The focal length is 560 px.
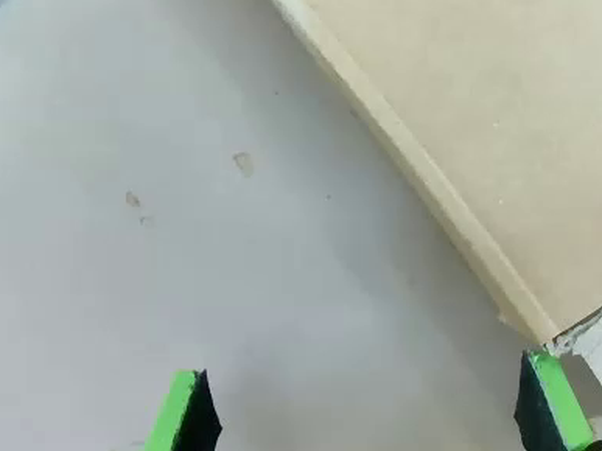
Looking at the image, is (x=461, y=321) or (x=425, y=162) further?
(x=461, y=321)

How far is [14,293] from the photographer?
11.13 inches

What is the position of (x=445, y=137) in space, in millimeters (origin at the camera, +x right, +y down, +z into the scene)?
(36, -22, 135)

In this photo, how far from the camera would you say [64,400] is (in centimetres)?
27.0

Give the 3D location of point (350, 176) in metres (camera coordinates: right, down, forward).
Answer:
(0.022, -0.021, 0.246)

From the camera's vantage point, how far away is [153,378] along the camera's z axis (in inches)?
10.21

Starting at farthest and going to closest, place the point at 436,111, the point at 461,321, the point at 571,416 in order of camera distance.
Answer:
the point at 461,321
the point at 436,111
the point at 571,416

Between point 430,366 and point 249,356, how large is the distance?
0.262 feet

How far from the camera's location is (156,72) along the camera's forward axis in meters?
0.27

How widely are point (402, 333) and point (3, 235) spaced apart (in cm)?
22.0

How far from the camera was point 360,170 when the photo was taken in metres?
0.25

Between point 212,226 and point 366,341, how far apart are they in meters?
0.09

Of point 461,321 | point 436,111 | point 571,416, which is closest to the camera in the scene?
point 571,416

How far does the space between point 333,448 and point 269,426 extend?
3.0 centimetres

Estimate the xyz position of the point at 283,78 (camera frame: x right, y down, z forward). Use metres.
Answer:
(-0.008, -0.069, 0.258)

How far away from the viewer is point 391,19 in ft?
0.45

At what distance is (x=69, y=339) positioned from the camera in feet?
0.89

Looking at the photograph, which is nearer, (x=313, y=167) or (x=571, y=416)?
(x=571, y=416)

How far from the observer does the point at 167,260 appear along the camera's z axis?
0.862ft

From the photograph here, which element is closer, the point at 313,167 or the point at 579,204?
the point at 579,204

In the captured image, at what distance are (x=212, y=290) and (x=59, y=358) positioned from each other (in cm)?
9.6

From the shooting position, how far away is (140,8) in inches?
11.06

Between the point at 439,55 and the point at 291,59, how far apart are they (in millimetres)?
136
